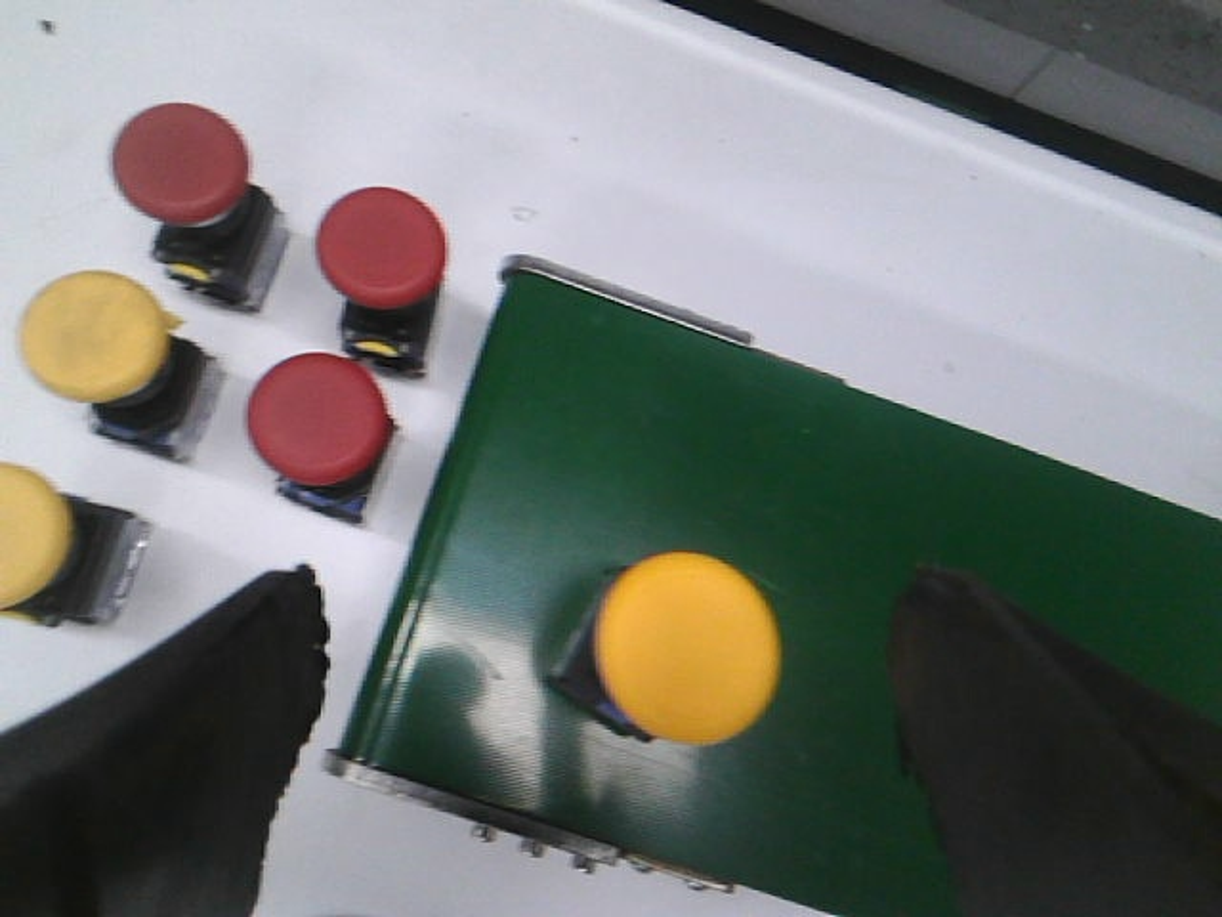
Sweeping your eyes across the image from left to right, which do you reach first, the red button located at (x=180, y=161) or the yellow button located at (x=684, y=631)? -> the red button
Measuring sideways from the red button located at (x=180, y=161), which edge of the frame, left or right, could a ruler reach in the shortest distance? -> left
